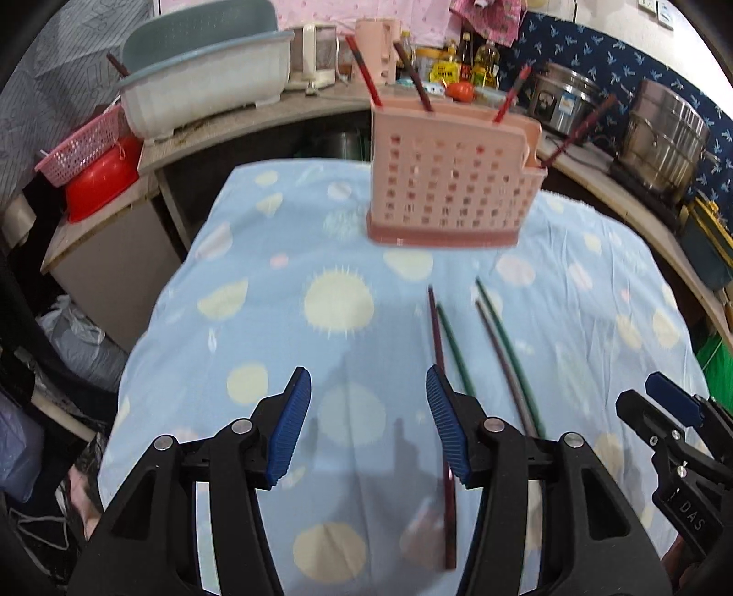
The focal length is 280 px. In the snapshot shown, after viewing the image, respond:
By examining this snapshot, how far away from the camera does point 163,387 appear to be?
18.1cm

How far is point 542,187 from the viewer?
627 mm

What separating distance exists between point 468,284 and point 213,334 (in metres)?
0.241

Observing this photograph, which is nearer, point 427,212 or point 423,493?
point 423,493

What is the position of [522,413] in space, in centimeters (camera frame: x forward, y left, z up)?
(18.6, -12.3, -9.2)

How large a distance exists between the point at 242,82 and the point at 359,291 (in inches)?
21.56

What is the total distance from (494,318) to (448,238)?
0.104 metres

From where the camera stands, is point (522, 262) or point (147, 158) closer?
point (522, 262)

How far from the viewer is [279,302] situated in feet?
0.782

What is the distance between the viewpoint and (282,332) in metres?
0.222

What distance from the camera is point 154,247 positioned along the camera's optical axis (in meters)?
0.499

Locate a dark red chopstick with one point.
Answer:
(440, 361)

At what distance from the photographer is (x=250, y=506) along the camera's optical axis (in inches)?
1.82

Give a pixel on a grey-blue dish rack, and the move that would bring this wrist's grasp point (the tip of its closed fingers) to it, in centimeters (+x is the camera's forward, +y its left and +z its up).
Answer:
(201, 87), offset (24.4, 33.5, 46.0)

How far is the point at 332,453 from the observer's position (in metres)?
0.170

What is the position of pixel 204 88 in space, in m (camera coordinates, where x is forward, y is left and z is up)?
(0.382, 0.332, 0.425)

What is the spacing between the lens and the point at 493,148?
208 mm

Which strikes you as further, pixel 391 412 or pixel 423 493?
pixel 391 412

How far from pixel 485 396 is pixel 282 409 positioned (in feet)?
0.554
